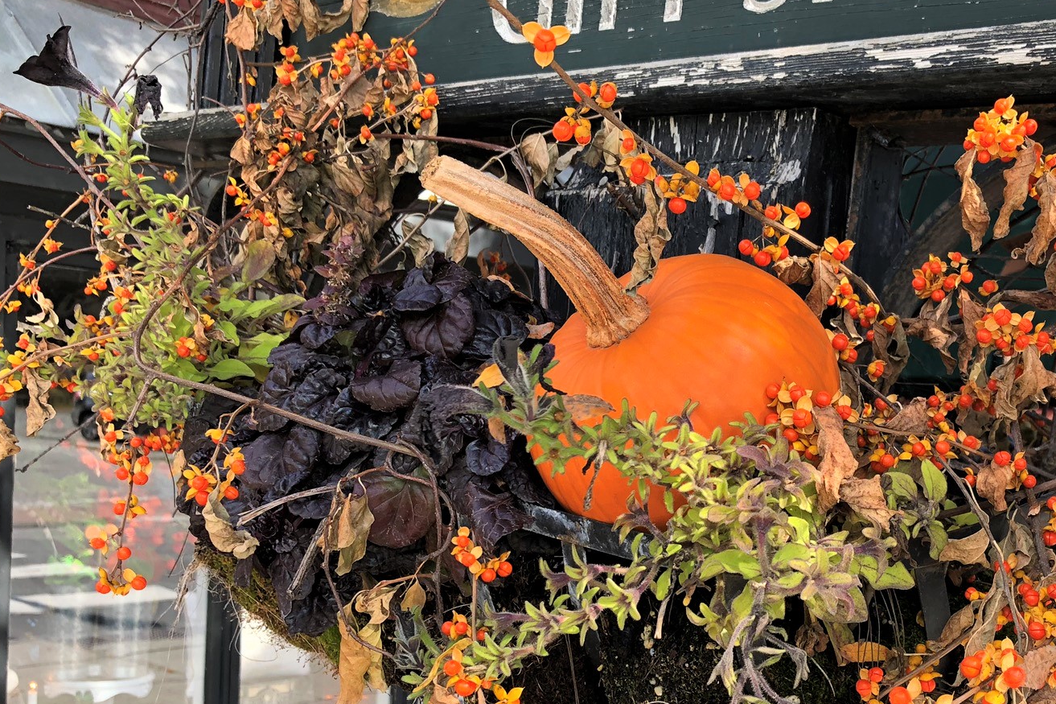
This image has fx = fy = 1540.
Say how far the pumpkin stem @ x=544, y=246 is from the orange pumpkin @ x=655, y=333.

roughly 3.2 inches

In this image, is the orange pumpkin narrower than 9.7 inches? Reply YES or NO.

YES

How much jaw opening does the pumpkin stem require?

roughly 1.1 inches

